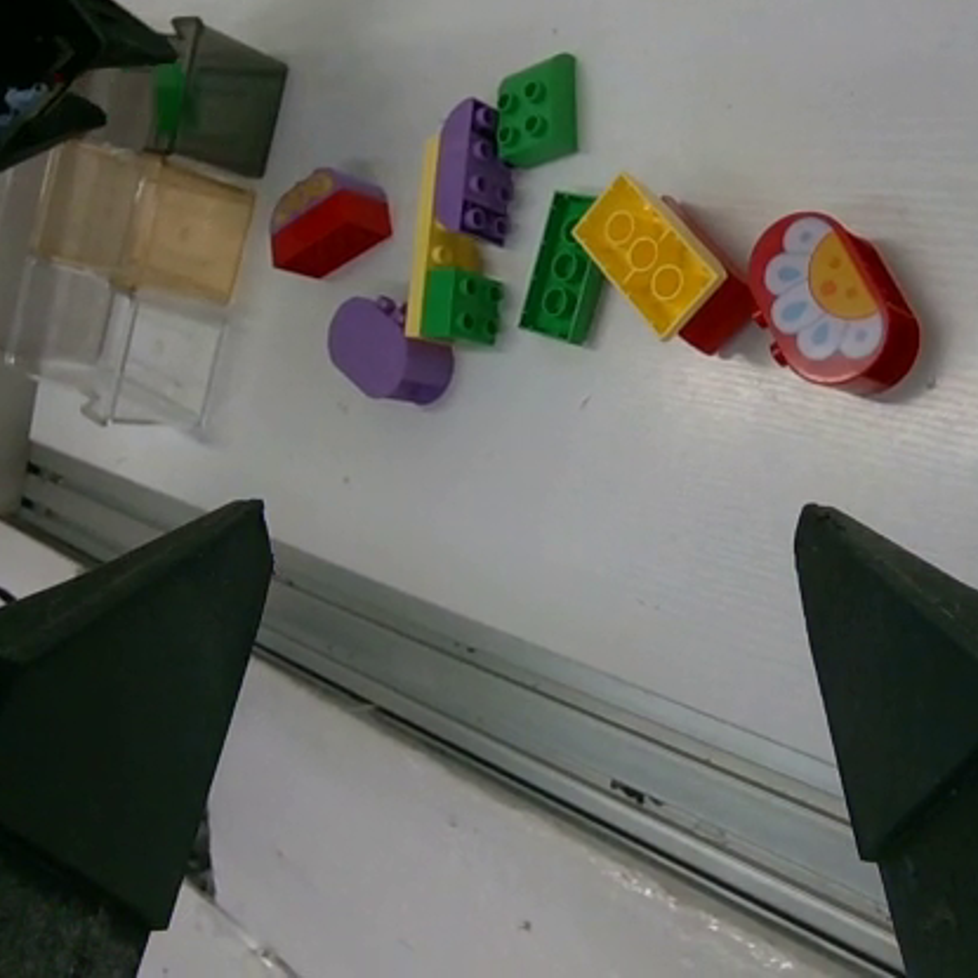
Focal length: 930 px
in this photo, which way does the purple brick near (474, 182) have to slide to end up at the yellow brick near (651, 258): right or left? Right.
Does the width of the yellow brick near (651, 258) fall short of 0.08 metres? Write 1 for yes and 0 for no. 1
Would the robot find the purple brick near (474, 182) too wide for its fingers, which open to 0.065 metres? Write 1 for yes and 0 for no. 0
